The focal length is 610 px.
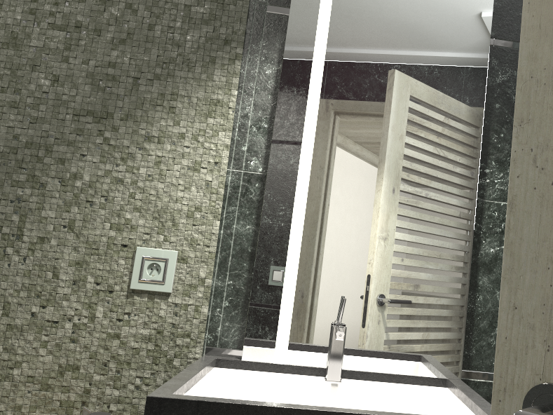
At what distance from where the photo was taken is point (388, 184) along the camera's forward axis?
1938mm

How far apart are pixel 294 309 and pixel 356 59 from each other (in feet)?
2.72

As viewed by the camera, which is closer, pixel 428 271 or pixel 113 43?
pixel 428 271

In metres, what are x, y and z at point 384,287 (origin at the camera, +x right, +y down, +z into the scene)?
(0.34, 0.25, 1.91)

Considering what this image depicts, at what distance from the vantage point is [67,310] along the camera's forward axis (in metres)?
2.02

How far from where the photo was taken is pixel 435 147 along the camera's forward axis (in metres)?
1.94

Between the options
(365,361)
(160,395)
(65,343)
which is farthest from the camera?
(65,343)

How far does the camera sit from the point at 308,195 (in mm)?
1955

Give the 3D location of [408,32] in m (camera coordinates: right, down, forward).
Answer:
(0.43, -0.58, 1.98)

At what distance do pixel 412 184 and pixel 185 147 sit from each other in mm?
735

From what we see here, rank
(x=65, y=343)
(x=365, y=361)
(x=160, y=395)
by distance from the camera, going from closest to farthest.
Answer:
1. (x=160, y=395)
2. (x=365, y=361)
3. (x=65, y=343)

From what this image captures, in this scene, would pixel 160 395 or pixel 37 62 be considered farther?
pixel 37 62

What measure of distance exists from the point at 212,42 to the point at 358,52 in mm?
478

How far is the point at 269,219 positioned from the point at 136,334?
20.7 inches

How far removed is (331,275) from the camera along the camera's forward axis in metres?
1.92

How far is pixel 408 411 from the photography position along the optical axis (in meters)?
1.75

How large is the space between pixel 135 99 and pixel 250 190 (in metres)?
0.47

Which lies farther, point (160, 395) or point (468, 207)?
point (468, 207)

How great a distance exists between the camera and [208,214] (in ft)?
6.62

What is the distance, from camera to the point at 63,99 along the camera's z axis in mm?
2090

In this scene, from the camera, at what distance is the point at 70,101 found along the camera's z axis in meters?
2.09

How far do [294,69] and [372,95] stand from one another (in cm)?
27

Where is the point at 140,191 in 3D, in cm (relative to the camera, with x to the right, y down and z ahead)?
(-41, -5, 204)
